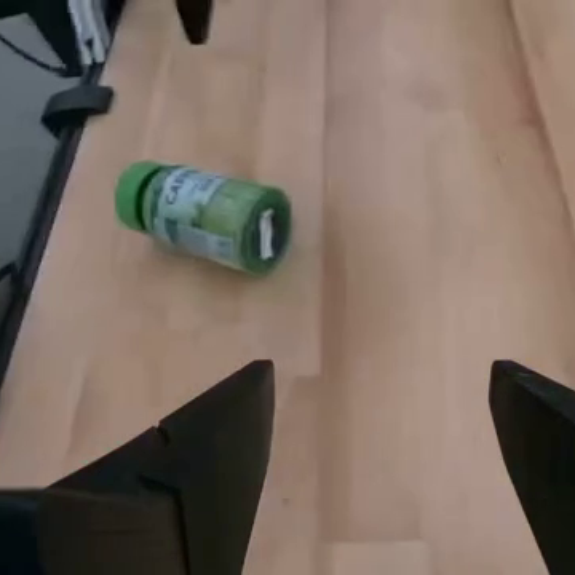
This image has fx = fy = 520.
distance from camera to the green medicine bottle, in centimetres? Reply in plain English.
26.9 cm.

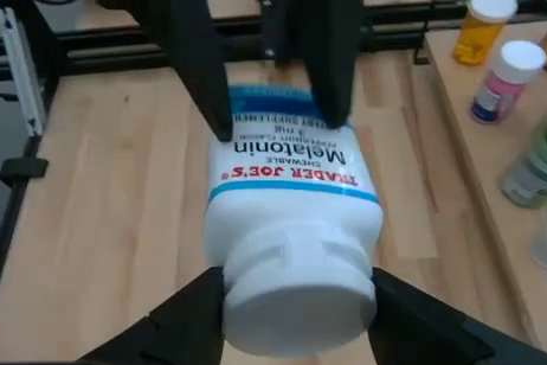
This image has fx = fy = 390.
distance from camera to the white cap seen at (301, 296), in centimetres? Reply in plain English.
8.3 cm.

